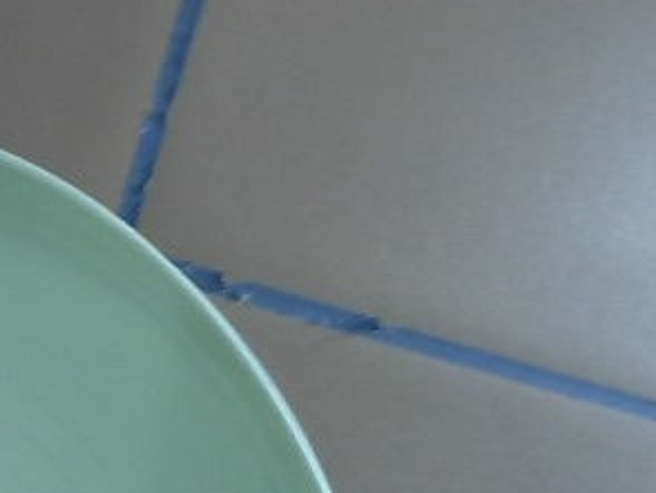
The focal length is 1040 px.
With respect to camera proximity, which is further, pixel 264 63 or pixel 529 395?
pixel 529 395

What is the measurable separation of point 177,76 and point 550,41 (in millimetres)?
185

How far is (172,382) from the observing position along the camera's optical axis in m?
0.189

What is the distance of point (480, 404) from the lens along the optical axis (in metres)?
0.478

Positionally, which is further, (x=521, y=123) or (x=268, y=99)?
(x=521, y=123)

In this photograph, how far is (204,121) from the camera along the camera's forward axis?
40.8cm

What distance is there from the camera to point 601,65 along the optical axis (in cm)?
49.9

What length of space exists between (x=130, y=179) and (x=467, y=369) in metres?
0.178

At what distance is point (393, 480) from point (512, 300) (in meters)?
0.098

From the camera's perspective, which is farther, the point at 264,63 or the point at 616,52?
the point at 616,52

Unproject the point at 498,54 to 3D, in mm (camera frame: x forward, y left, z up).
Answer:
(471, -78, 88)

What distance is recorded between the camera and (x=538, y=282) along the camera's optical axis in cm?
49.0

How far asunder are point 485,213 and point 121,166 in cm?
17.0

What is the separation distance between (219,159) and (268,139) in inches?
0.91

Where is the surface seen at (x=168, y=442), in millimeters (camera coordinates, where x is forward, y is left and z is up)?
(189, 29, -35)

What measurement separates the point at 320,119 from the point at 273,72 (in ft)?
0.094

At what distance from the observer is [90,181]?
15.33 inches

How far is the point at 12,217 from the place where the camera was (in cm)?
19.2

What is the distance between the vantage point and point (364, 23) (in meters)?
0.438

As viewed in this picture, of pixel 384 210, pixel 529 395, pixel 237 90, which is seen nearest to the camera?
pixel 237 90

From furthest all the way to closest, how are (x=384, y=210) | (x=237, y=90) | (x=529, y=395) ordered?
(x=529, y=395), (x=384, y=210), (x=237, y=90)

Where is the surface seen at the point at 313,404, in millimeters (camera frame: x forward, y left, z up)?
(440, 6, -66)

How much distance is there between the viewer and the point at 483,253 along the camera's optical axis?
0.474 meters
